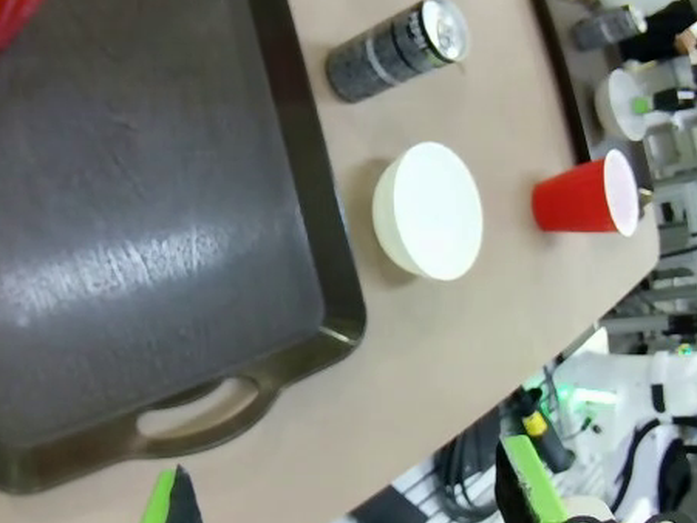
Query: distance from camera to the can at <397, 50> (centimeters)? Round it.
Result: 39 cm
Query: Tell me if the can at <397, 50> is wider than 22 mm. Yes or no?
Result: yes
